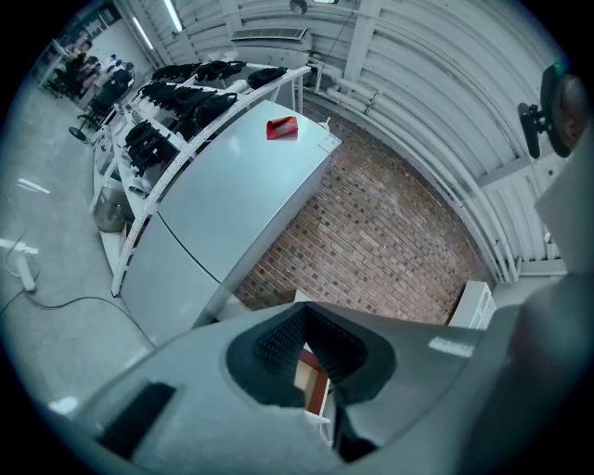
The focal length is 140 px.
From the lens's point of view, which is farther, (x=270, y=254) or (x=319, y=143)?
(x=270, y=254)

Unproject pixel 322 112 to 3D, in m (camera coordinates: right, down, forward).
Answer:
(0.246, -1.496, 1.415)

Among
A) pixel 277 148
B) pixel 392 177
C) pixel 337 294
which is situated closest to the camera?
pixel 277 148

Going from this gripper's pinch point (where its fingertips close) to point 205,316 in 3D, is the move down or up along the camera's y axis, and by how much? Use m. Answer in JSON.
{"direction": "down", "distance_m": 0.401}

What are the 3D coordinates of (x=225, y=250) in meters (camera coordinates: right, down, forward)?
(-0.311, 0.069, 0.526)

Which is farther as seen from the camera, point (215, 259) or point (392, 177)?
point (392, 177)

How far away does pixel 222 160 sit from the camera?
1.862 ft

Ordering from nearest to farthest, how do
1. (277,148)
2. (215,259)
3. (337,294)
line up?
(215,259) → (277,148) → (337,294)

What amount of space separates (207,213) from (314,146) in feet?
1.88

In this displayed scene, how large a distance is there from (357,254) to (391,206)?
60.9 cm

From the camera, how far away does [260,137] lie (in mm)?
589

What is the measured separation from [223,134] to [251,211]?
476mm

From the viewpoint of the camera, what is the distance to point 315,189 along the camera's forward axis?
1101 mm

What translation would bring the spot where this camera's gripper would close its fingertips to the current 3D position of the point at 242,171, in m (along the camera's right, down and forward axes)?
(-0.274, -0.329, 0.455)

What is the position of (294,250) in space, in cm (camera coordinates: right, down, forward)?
(-6.6, 14.2, 116.3)

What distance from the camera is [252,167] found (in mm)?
569

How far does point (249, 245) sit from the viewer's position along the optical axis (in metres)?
0.54

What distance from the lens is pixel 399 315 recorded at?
3.580 ft

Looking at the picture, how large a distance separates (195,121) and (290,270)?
1.20 m

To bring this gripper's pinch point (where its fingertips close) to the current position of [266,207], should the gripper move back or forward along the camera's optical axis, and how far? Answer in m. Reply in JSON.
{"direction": "forward", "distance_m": 0.447}

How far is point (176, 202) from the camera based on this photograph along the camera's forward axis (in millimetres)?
531

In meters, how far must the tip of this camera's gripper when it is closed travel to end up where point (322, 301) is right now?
1.13

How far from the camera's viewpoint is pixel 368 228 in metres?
1.21

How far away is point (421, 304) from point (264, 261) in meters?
1.64

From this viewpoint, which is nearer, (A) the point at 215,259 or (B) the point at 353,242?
(A) the point at 215,259

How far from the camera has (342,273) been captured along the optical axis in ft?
3.75

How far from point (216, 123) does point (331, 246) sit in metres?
1.16
